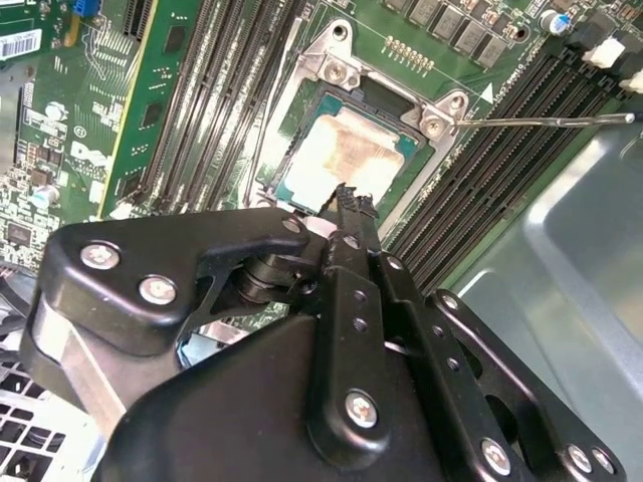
Give me the range from the camera to the spot at pixel (601, 280). Roughly is fine. Around 15 cm.
Is the spot at pixel (306, 372) more in the foreground than the spot at pixel (216, 36)? Yes.
Find the distance between the spot at pixel (596, 452) and the camera. Roughly is fine. Around 8 cm.
How much deeper does the spot at pixel (633, 256) sit in the image than the spot at pixel (339, 357)? Roughly is fine. Around 7 cm.
How far back from the lens is the spot at pixel (492, 84)? Roughly is fine. Around 16 cm.
Now find how far the spot at pixel (216, 36) is from the spot at pixel (306, 372). Roughly is fine. Around 13 cm.
